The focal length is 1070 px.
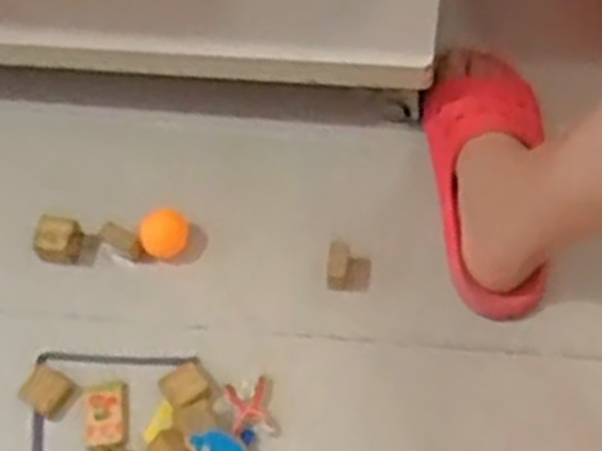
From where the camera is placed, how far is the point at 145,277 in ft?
3.033

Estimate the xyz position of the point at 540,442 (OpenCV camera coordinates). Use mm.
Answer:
(192, 174, 849)

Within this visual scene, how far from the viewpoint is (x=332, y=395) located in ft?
2.815

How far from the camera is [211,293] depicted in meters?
0.910

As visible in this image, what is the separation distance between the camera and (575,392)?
854 millimetres

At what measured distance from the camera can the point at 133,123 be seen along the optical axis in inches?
39.29

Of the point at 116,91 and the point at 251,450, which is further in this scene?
the point at 116,91

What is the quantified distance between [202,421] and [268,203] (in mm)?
210

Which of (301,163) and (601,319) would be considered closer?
(601,319)

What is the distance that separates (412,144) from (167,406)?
31.4 cm

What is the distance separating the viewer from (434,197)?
92.3 cm

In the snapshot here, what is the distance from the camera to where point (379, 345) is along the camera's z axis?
87.1 centimetres

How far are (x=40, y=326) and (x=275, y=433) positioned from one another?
220mm

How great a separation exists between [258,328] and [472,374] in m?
0.179

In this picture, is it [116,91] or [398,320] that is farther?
[116,91]

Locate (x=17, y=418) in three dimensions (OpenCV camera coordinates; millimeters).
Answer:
(-224, 153, 874)

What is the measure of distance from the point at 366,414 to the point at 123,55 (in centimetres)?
36.3

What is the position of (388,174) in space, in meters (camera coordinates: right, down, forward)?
(0.078, -0.046, 0.947)

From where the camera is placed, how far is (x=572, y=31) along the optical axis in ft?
4.102

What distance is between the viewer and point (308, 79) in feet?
2.942

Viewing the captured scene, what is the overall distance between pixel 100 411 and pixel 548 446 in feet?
1.170
